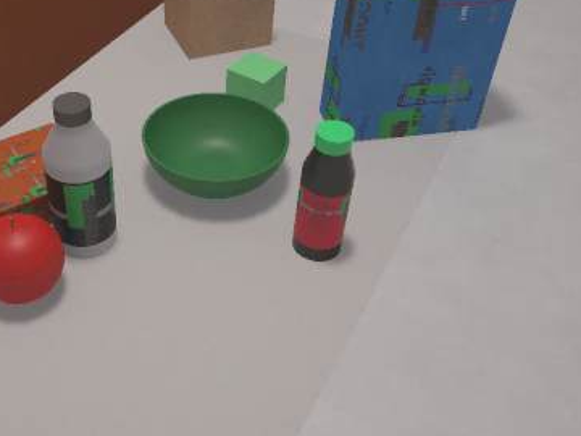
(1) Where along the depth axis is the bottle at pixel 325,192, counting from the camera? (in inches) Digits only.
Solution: 24.5
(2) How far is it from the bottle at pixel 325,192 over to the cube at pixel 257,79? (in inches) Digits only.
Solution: 8.7
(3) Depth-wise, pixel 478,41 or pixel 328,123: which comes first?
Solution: pixel 328,123
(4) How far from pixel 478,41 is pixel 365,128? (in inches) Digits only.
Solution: 5.3
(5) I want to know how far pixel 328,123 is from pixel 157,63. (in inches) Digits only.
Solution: 13.9
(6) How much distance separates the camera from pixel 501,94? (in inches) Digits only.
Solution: 35.5
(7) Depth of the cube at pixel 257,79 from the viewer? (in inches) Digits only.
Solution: 31.3
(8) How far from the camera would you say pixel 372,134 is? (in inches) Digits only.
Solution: 31.8
